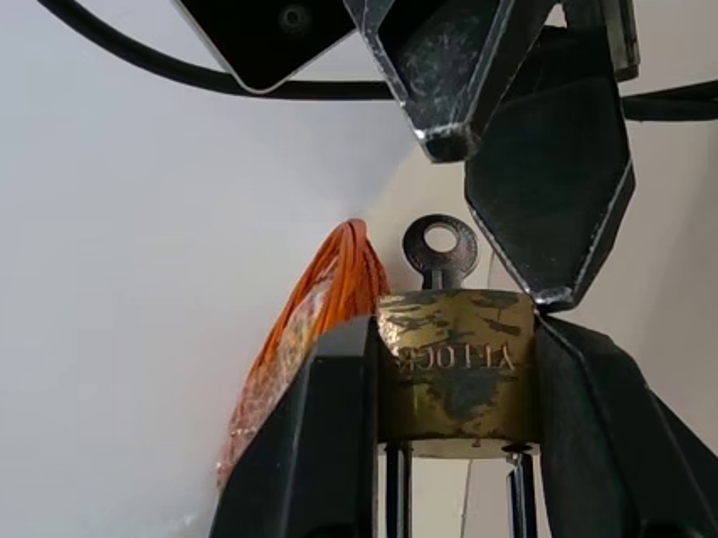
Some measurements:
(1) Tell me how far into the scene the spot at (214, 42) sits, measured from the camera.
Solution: about 172 millimetres
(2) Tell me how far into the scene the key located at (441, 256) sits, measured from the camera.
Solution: about 104 millimetres
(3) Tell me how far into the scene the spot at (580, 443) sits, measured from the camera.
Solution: about 71 millimetres
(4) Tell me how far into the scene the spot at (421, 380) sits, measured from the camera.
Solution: about 90 millimetres
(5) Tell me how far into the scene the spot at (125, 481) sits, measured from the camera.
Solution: about 626 millimetres
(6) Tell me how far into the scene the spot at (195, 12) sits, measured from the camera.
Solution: about 167 millimetres
